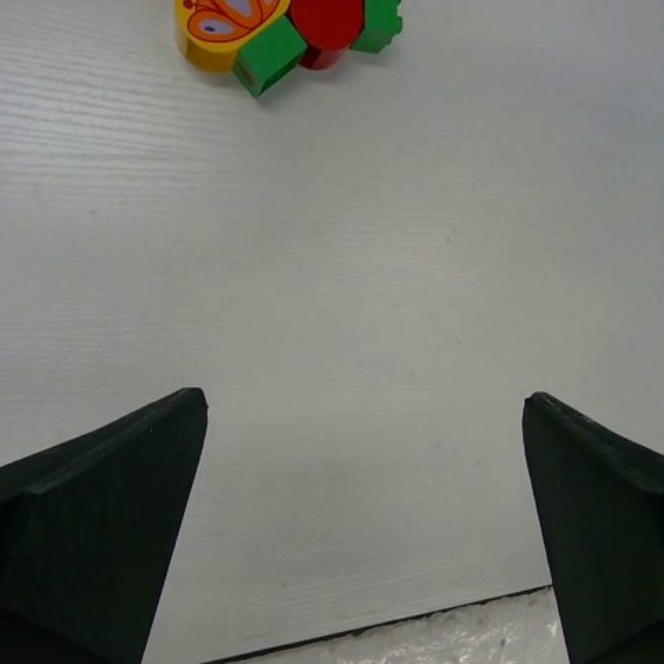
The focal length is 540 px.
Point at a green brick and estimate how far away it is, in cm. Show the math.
Pixel: (277, 49)
Edges: (240, 79), (298, 33)
Span in the image = √((298 - 240)² + (79 - 33)²) = 74 px
Real span ≈ 3.9 cm
Distance = focal length × real span / span in the image = 540 × 3.9 / 74 = 28.5 cm
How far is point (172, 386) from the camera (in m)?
0.304
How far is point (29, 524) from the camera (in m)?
0.075
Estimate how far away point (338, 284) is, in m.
0.332
